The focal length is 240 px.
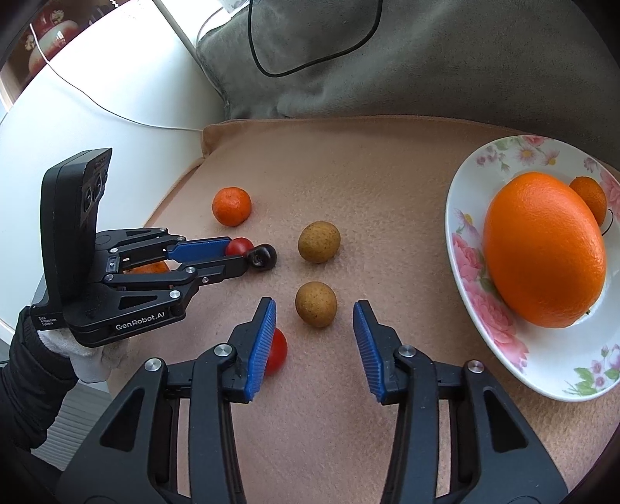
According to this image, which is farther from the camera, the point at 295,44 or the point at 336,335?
the point at 295,44

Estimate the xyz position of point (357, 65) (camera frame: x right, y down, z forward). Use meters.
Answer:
(0.043, -0.170, 0.177)

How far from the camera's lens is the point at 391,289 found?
5.36 inches

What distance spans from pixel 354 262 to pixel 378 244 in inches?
0.80

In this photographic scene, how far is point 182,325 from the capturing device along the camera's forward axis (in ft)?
0.615

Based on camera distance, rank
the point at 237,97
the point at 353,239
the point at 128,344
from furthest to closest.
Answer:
the point at 237,97
the point at 128,344
the point at 353,239

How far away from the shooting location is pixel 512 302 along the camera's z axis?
0.077m

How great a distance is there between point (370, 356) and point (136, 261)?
188 mm

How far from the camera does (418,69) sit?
0.455 ft

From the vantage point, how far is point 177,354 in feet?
0.557

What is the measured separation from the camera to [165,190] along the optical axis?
361 millimetres

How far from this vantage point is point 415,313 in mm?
122

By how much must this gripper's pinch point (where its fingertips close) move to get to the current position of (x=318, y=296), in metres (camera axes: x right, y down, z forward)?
(0.003, -0.008, 0.003)

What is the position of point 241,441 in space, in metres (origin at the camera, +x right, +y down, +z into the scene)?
(-0.044, 0.125, 0.108)

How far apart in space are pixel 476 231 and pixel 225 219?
0.211 meters

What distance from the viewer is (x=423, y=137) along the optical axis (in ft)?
0.621

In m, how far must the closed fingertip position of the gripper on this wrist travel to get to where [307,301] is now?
0.007

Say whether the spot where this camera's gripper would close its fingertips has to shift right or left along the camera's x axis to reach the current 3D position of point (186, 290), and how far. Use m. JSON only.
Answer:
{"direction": "left", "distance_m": 0.082}

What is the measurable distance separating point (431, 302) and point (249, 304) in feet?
0.417

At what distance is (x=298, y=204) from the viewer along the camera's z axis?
0.699ft

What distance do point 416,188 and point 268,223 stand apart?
0.132 meters

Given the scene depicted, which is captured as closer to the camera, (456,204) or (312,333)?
(456,204)

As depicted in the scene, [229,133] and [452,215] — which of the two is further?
[229,133]

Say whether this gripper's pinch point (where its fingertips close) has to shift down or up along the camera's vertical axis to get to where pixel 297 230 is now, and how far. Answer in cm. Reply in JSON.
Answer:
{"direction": "up", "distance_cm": 4.9}

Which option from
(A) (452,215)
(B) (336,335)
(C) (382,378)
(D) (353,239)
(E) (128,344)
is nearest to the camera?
(C) (382,378)

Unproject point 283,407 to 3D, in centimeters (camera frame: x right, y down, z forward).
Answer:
(-1.6, 9.6, 11.7)

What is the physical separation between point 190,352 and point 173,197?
0.294 meters
